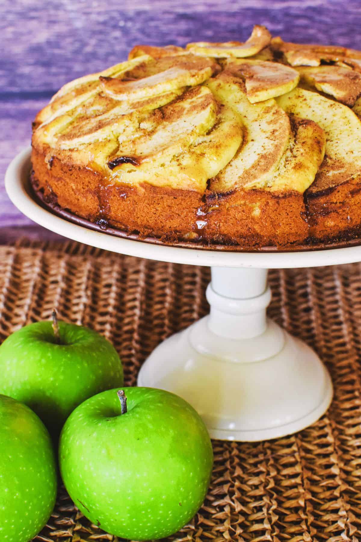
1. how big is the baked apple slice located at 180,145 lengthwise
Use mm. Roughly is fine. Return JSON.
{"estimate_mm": 74}
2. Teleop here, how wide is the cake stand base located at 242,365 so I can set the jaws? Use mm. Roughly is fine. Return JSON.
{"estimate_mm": 97}
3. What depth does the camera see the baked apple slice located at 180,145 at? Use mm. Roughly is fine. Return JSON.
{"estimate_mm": 475}
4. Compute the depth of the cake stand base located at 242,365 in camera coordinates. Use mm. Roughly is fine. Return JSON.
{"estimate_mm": 578}
